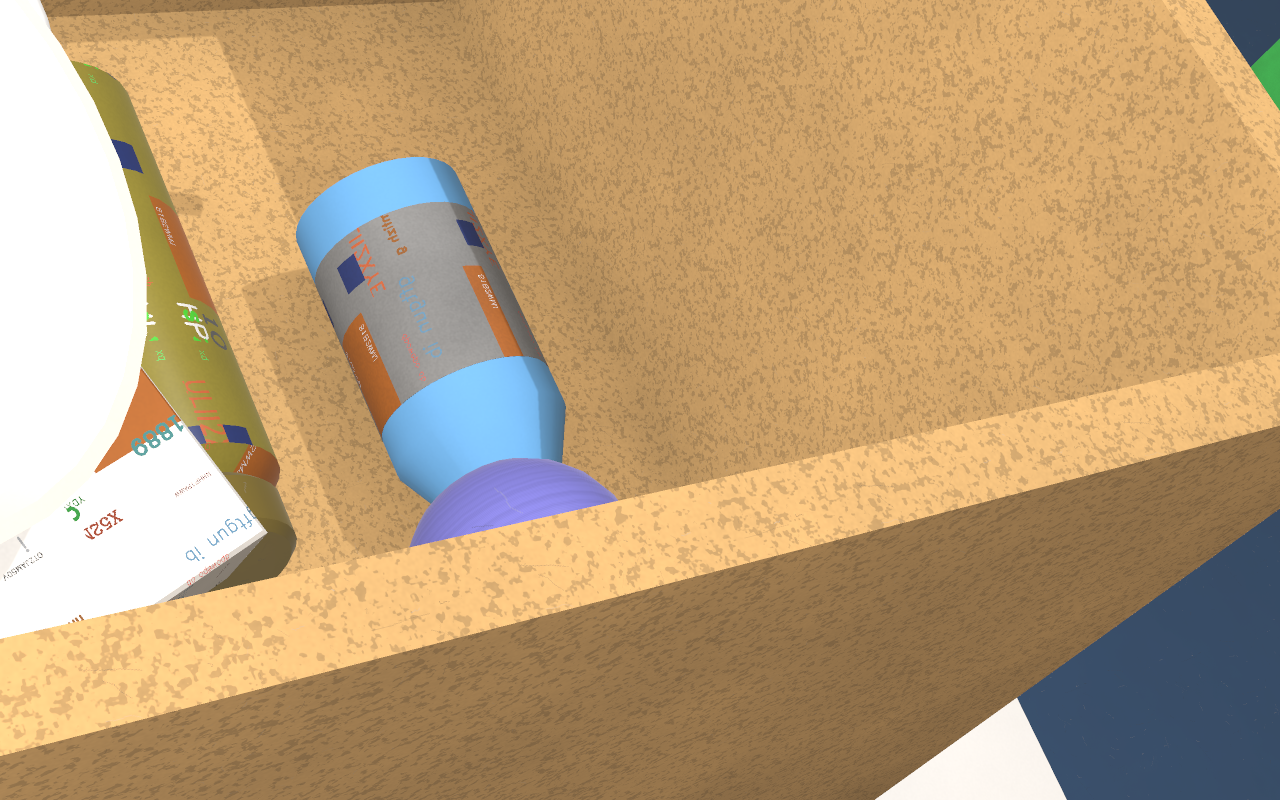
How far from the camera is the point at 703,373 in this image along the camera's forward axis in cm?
54.9

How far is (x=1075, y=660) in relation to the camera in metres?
1.84

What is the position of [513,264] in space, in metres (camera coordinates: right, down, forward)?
(-0.038, -0.041, 0.583)

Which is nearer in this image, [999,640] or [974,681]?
[999,640]

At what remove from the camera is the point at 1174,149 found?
40.6 cm

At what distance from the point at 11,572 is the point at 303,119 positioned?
276 millimetres

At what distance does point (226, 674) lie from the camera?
0.23 m

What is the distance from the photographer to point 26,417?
1.050ft

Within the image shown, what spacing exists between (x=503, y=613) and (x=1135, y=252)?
0.22m

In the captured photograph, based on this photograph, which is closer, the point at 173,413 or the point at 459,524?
the point at 173,413

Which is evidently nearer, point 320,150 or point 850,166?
point 850,166

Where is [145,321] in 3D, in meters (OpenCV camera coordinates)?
(-0.085, -0.014, 0.336)

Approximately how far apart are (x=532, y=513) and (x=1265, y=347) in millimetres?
161

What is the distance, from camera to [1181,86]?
15.85 inches

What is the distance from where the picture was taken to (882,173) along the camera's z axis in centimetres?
47.8

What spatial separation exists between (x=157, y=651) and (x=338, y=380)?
30.7cm

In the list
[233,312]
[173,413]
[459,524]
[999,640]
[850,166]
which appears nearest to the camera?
[173,413]

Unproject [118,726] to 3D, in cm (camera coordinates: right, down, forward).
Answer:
(-5.9, 3.7, 22.2)

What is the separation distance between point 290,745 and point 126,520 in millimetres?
95

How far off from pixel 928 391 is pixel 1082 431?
0.513ft

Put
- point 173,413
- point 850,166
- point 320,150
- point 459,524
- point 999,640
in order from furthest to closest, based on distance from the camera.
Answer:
point 320,150 > point 850,166 > point 459,524 > point 999,640 > point 173,413

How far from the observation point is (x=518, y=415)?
494 mm

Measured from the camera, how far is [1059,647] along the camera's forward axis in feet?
1.47
